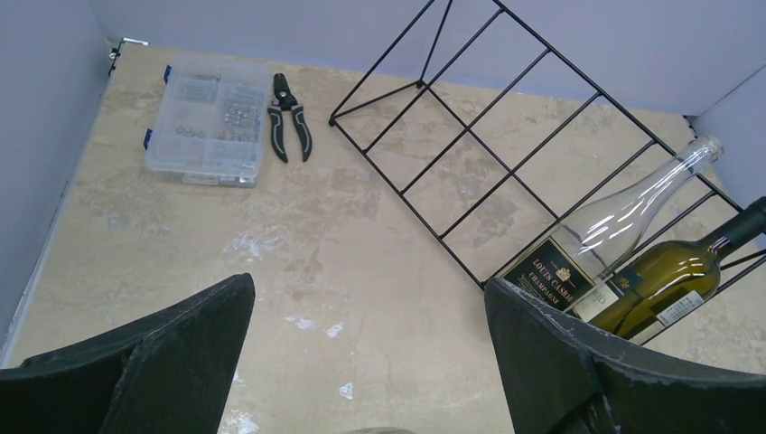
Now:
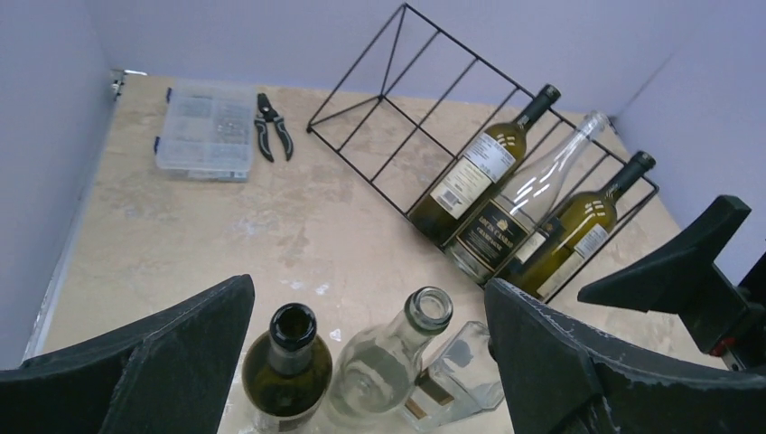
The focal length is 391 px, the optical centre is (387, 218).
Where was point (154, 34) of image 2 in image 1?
out of view
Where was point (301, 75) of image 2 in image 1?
[327, 52]
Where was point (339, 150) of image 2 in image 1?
[366, 150]
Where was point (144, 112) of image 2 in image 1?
[140, 93]
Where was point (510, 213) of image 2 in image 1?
[574, 259]
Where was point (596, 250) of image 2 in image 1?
[682, 316]
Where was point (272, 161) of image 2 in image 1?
[285, 161]
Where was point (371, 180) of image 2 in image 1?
[402, 191]
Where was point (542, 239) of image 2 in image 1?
[613, 297]
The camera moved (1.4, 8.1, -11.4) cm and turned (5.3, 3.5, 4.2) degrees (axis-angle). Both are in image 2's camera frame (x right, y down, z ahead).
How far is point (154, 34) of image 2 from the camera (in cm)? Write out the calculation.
Same point in image 1: out of view, so can't triangulate
Estimated depth ≈ 68.5 cm
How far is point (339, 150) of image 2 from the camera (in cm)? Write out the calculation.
Same point in image 1: (366, 150)
Lens distortion: small
Without the rotation = (366, 150) rotated by (-5.3, -3.5, -4.2) degrees = (339, 189)
Parallax in y = 189 - 150 = 39 px
Pixels from centre = 189 - 218 = -29 px
Depth = (focal length * move down - pixels from centre * move ahead) / parallax = (391 * 8.1 - (-29) * (-11.4)) / 39 = (3167.1 - 330.6) / 39 = 2836.5 / 39 = 72.7 cm
